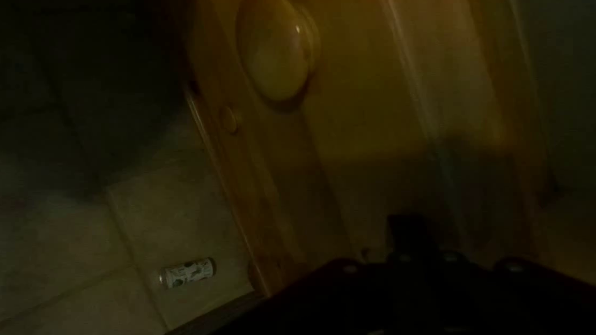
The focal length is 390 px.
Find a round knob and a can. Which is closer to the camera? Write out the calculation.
Round knob: at (276, 50), depth ~ 17.3 cm
Can: at (188, 273), depth ~ 77.3 cm
Compare the depths: 17.3 < 77.3
Closer to the camera: round knob
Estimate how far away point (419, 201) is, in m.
0.173
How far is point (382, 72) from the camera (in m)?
0.160
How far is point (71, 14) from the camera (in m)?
0.695
